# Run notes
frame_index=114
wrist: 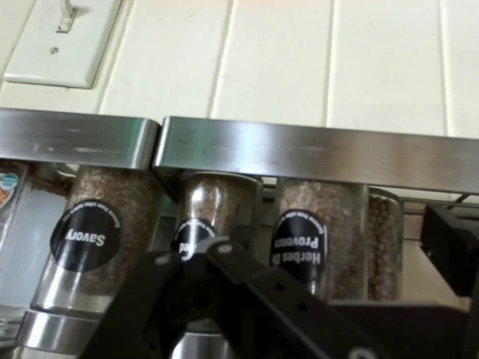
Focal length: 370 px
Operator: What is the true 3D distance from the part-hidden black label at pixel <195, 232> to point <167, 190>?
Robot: roughly 1.1 inches
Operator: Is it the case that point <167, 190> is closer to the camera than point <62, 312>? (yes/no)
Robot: No.
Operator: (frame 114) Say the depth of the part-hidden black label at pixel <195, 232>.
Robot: 6.8 inches, roughly.
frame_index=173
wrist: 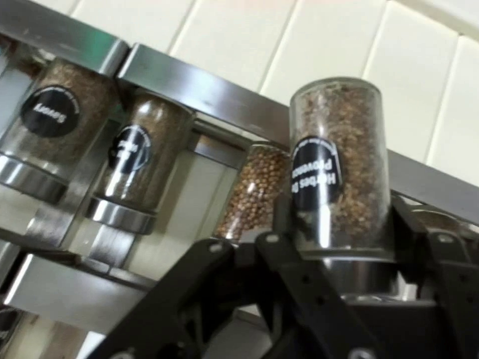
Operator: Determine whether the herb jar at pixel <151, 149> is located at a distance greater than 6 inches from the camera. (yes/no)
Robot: Yes.
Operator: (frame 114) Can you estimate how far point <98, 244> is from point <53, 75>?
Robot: I get 7.2 inches.
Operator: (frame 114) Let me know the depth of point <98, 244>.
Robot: It's roughly 6.4 inches from the lens.
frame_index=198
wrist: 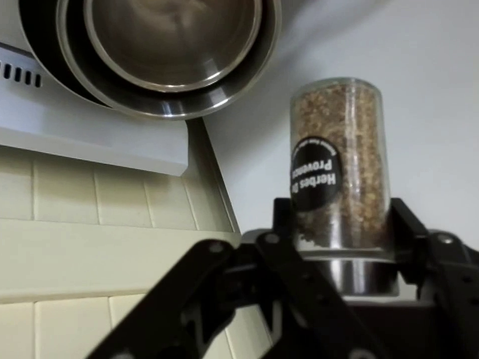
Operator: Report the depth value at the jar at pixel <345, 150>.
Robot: Depth: 5.7 inches.
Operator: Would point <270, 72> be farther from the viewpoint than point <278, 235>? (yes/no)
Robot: Yes.
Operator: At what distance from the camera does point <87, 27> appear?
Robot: I'd estimate 14.6 inches.
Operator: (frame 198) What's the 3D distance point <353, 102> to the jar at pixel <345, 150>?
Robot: Somewhere around 0.9 inches.
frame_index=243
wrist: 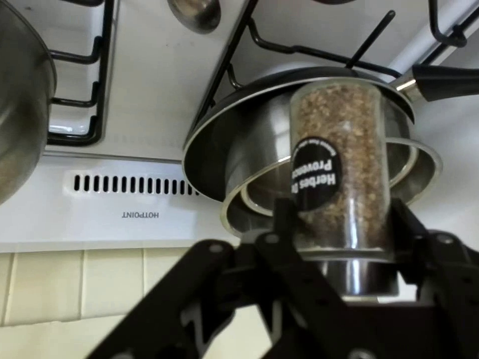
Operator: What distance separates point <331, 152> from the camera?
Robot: Close to 5.9 inches.
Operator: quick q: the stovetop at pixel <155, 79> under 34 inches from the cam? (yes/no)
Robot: Yes.
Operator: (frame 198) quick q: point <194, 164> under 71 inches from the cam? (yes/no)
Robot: Yes.
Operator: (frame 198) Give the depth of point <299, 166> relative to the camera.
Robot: That's 6.0 inches.
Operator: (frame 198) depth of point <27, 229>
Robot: Looks like 18.9 inches.
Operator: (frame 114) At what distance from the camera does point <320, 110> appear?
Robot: Its depth is about 10.1 inches.
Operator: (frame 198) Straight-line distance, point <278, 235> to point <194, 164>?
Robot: The distance is about 26.0 inches.
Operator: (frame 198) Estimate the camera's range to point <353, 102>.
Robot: Maybe 5.9 inches.
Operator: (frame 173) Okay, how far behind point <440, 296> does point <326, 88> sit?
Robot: By about 2.4 inches.
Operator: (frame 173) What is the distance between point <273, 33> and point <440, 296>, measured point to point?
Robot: About 11.4 inches, straight-line.
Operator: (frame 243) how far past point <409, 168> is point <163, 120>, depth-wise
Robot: By about 4.2 inches.
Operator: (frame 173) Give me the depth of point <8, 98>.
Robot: It's 9.6 inches away.
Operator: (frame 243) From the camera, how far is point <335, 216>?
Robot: Approximately 5.6 inches.
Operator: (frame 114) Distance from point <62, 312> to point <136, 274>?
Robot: Estimated: 2.7 inches.
